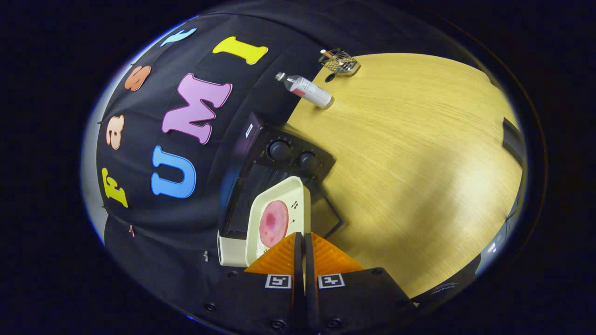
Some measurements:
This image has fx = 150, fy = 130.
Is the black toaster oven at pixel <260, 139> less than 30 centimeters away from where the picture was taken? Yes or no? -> yes
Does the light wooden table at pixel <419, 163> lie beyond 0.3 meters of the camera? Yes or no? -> no
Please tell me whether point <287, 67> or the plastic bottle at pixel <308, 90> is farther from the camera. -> point <287, 67>
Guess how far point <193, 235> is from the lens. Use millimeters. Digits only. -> 829
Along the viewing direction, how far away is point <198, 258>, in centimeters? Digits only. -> 68.6
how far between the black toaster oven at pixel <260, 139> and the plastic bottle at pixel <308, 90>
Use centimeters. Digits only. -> 25.7
